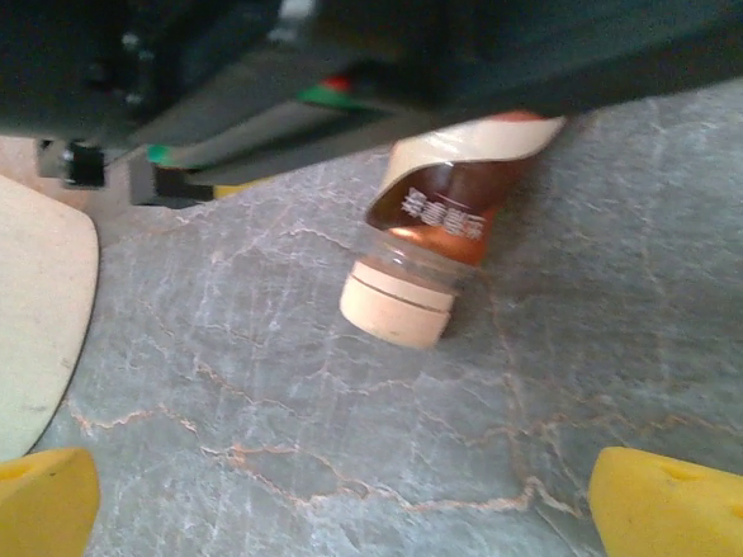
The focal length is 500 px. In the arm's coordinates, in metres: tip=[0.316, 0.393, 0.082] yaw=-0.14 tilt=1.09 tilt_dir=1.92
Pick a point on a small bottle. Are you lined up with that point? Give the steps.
Small bottle: pixel (452, 175)
Spot straight below the gripper: (492, 485)
Gap right in the image ≈ 0.016 m, after correcting for the viewing angle (in raw pixels, the point is left of the landing spot)
Gap up in the image ≈ 0.075 m
Image right, in the arm's axes = (cos(yaw), sin(yaw)) = (cos(-0.14), sin(-0.14)) = (0.990, -0.140)
Image up, in the arm's axes = (-sin(yaw), cos(yaw)) = (0.140, 0.990)
Move = gap right · image right + gap up · image up = 0.016 · (0.990, -0.140) + 0.075 · (0.140, 0.990) = (0.026, 0.072) m
Goal = tip + move = (0.316, 0.393) + (0.026, 0.072) = (0.342, 0.465) m
Length of the move = √(0.026² + 0.072²) = 0.077 m
Lined up (within 0.02 m)? 0.077 ≥ 0.02, so no
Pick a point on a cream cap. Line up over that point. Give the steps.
Cream cap: pixel (403, 308)
Spot straight below the gripper: (492, 485)
Gap right in the image ≈ -0.010 m
Gap up in the image ≈ 0.047 m
Image right, in the arm's axes = (cos(yaw), sin(yaw)) = (cos(-0.14), sin(-0.14)) = (0.990, -0.140)
Image up, in the arm's axes = (-sin(yaw), cos(yaw)) = (0.140, 0.990)
Move = gap right · image right + gap up · image up = -0.010 · (0.990, -0.140) + 0.047 · (0.140, 0.990) = (-0.003, 0.048) m
Goal = tip + move = (0.316, 0.393) + (-0.003, 0.048) = (0.313, 0.441) m
Length of the move = √((-0.003)² + 0.048²) = 0.048 m
Lined up before the move (within 0.02 m)? 0.048 ≥ 0.02, so no
